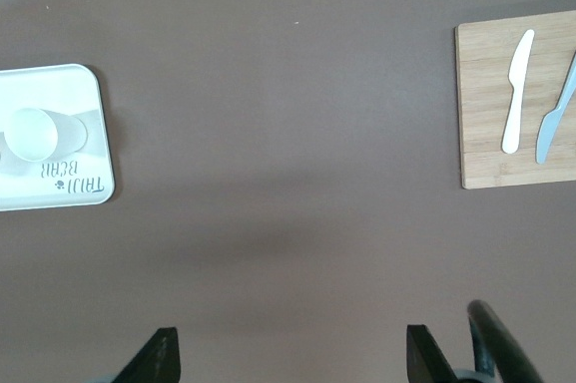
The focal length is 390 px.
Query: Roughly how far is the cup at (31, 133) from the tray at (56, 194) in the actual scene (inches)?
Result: Roughly 4.7in.
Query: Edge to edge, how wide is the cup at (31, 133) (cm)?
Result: Close to 6.9cm.
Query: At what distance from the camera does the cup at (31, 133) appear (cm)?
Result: 55.4cm.
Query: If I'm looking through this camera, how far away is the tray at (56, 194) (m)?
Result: It's roughly 0.631m from the lens.
